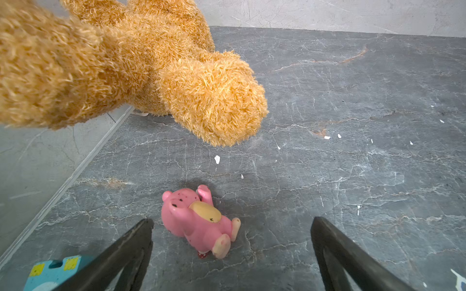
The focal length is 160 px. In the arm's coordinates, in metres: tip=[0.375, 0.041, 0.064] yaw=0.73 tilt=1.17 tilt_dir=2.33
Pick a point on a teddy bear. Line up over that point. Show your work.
Teddy bear: pixel (191, 218)
Going straight down, the gripper lands at: (237, 247)
Offset right in the image ~ -0.030 m
Offset up in the image ~ 0.011 m
Image right, in the arm's axes = (cos(yaw), sin(yaw)) = (cos(0.73), sin(0.73)) = (0.745, 0.667)
Image up, in the arm's axes = (-sin(yaw), cos(yaw)) = (-0.667, 0.745)
Move = offset right * image right + offset up * image up = -0.030 * (0.745, 0.667) + 0.011 * (-0.667, 0.745) = (-0.030, -0.012) m
New position = tip + move = (0.375, 0.041) + (-0.030, -0.012) = (0.345, 0.029) m
Length of the move = sqrt((-0.030)**2 + (-0.012)**2) = 0.032 m
Lined up before the move (within 0.02 m)? 0.032 >= 0.02, so no
